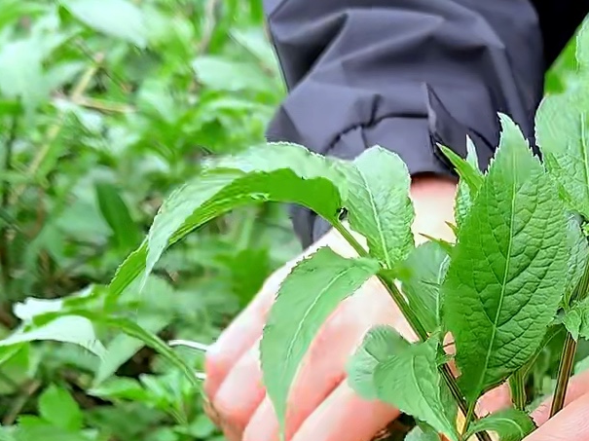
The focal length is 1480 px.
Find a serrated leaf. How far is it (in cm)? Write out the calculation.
Position in the image: (507, 268)
Endpoints: (475, 400), (520, 131)
Size in the image = sqrt((520 - 475)^2 + (400 - 131)^2) = 273 px
Physical size ≈ 9.0 cm
Distance from the camera = focal length * physical size / size in the image = 1480 * 9.0 / 273 = 48.8 cm
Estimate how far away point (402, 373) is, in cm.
48.6
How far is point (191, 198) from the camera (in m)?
0.461
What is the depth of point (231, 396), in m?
0.717
